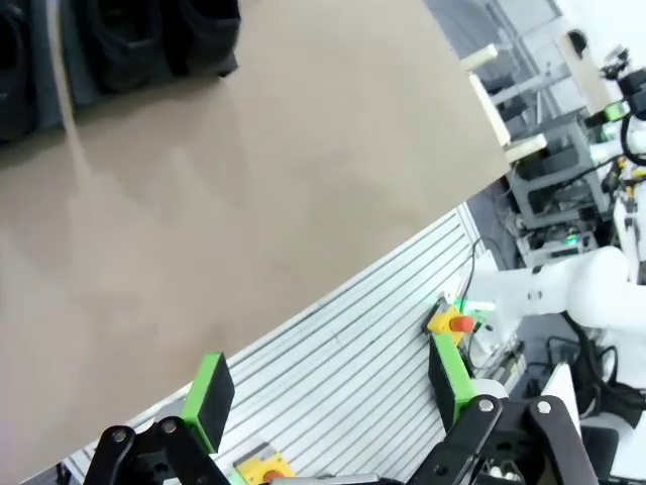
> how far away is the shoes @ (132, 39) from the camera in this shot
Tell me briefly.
The shoes @ (132, 39) has a depth from the camera of 0.290m.
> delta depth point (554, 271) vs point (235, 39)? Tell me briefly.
How much farther point (554, 271) is than point (235, 39) from the camera: 0.335m.
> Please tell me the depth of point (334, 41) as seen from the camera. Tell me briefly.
From where the picture was taken, point (334, 41) is about 0.611m away.
